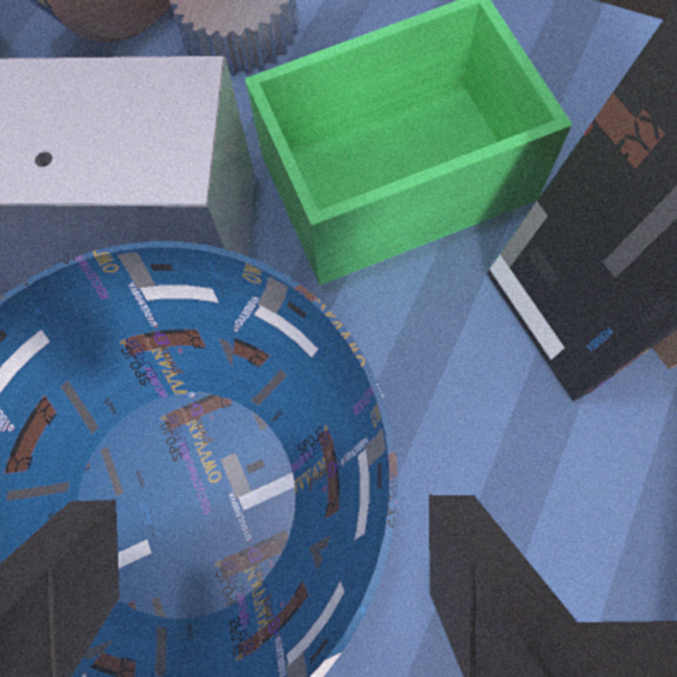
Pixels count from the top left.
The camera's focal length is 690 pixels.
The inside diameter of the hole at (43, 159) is 6mm.
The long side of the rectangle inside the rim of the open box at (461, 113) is 84mm.
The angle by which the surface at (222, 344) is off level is 58 deg.
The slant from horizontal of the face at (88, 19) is 90 deg.
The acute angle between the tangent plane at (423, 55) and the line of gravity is 0 deg.
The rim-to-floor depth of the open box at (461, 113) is 42mm.
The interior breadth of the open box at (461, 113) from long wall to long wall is 56mm.
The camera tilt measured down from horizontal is 70 deg.
